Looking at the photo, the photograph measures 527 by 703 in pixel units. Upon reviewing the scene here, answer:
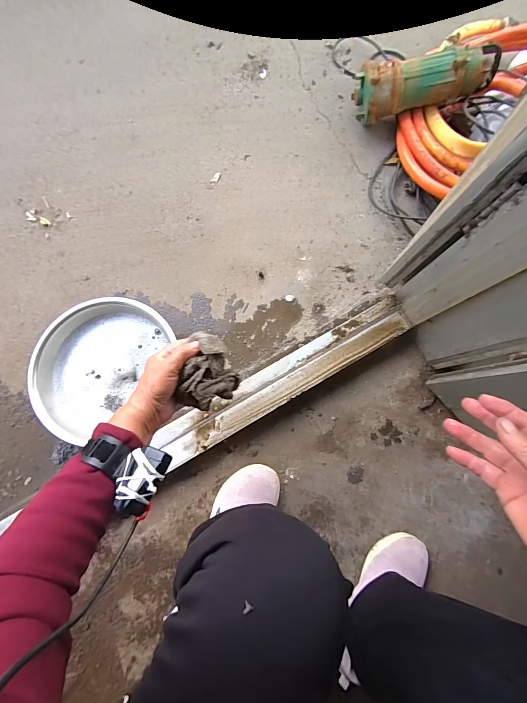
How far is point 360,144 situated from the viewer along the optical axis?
942mm

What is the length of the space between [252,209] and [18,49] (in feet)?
3.038

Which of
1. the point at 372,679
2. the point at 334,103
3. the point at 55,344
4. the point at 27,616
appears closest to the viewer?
the point at 27,616

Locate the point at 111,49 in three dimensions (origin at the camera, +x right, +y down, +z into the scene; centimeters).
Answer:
(-46.5, -92.5, 100.3)

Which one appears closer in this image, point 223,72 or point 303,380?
point 303,380

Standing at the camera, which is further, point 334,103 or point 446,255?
point 334,103

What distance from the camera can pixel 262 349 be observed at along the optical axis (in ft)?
2.543

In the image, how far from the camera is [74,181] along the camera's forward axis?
883mm

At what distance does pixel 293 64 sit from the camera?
0.996 meters

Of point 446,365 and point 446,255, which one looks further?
point 446,365

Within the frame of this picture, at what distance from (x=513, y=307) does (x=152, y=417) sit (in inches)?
19.61

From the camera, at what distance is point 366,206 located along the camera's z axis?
898mm

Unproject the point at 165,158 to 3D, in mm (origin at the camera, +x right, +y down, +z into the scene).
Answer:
(-268, -529, 899)

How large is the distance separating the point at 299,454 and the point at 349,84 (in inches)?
42.41

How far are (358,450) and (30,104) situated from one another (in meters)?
1.278

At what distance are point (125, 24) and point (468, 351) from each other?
1.370 metres

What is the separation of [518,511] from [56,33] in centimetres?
160.2

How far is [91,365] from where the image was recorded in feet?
2.377

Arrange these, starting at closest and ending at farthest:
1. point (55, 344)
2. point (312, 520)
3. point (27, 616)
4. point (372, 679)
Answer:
point (27, 616)
point (372, 679)
point (312, 520)
point (55, 344)

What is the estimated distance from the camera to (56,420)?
66.2cm

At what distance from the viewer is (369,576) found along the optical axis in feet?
1.901

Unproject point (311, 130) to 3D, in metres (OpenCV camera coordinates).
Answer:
(0.138, -0.637, 0.943)

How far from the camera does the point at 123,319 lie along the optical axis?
745mm
